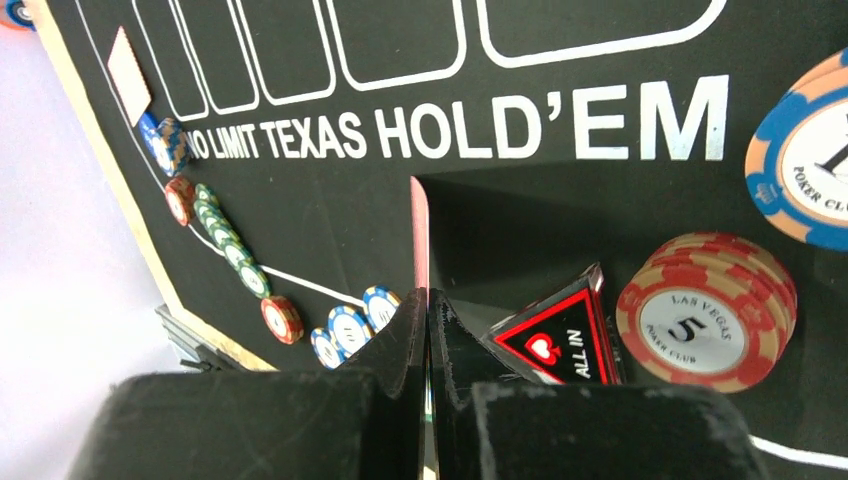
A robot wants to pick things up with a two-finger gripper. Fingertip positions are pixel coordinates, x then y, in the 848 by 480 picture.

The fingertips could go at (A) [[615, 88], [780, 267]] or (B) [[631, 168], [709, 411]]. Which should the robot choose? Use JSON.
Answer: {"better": "B", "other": "finger_hits_object"}

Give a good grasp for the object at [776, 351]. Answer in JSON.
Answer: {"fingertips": [[604, 255], [841, 354]]}

